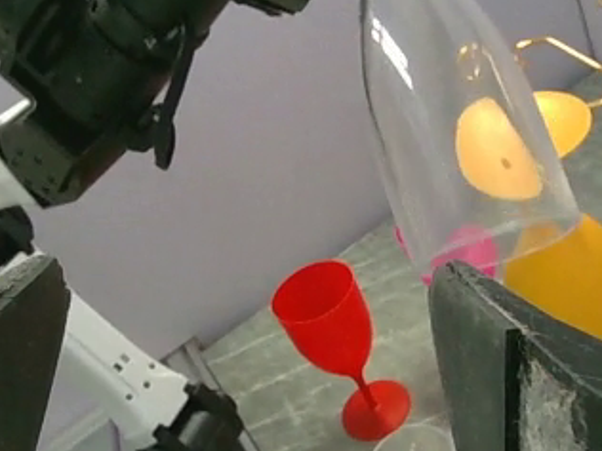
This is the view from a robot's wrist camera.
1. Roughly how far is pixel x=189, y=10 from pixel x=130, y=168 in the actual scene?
Approximately 56.8cm.
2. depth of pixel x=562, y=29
Approximately 109.0cm.
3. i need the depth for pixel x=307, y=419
Approximately 80.7cm.
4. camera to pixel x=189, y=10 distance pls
Approximately 34.2cm.
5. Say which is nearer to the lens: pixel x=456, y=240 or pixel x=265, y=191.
Pixel x=456, y=240.
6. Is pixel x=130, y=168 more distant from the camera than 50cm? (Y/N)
Y.
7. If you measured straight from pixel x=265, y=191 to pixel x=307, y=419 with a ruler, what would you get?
Approximately 30.3cm.
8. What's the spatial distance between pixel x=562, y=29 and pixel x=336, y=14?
Approximately 37.6cm.
